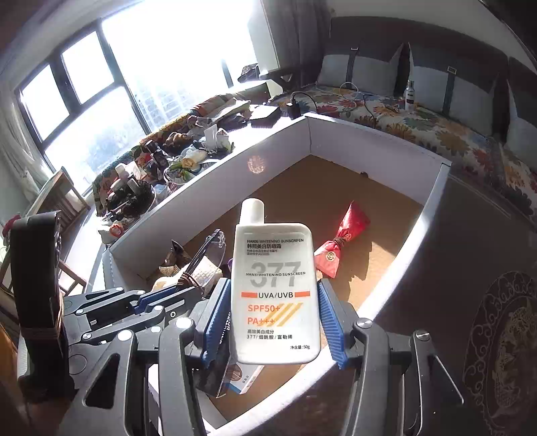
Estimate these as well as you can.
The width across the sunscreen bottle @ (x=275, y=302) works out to 0.045m.
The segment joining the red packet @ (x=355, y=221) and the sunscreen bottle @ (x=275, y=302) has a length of 0.214m.
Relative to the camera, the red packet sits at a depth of 0.275m.
